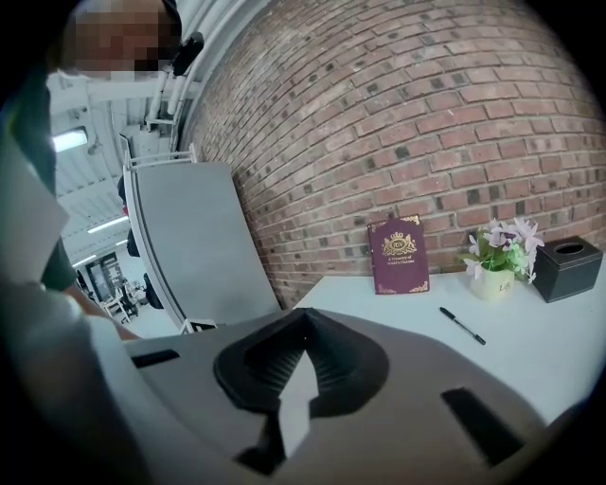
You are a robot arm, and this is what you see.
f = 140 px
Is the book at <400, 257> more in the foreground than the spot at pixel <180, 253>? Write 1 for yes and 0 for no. 1
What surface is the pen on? A white tabletop
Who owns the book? I can't tell from the photo who owns the book.
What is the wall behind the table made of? Reddish brick
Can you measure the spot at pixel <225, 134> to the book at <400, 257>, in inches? 46.5 inches
